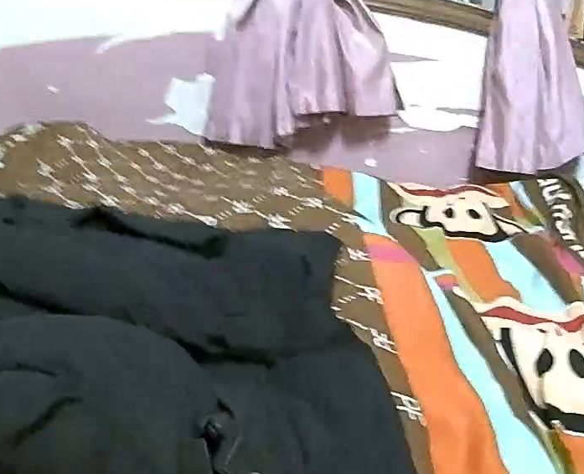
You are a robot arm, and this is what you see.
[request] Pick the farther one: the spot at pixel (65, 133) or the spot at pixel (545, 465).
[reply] spot at pixel (65, 133)
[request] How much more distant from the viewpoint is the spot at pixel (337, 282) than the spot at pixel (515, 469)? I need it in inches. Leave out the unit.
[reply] 9.4
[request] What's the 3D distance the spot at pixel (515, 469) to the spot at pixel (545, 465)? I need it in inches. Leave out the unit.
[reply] 1.5
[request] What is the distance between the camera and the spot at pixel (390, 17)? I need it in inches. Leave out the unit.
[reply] 51.2
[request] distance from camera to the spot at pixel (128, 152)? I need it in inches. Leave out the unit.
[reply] 45.4
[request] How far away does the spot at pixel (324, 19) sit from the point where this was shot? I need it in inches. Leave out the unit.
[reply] 48.9
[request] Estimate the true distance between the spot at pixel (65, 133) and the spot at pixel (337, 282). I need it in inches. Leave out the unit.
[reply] 31.4
